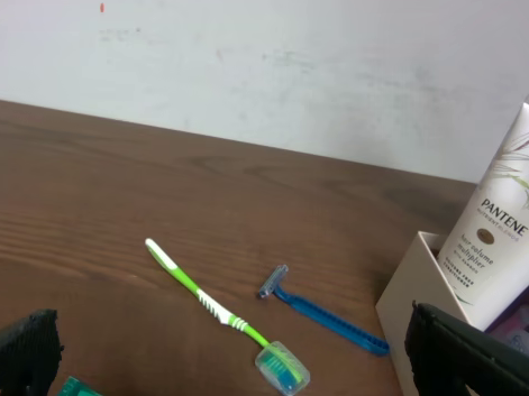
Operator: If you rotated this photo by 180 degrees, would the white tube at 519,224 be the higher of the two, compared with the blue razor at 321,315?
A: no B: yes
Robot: A
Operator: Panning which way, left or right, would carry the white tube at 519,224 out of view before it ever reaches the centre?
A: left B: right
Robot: A
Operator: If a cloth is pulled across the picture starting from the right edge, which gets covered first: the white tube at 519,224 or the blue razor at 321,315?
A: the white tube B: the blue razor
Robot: A
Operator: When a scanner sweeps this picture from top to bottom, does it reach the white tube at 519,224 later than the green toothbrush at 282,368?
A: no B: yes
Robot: A
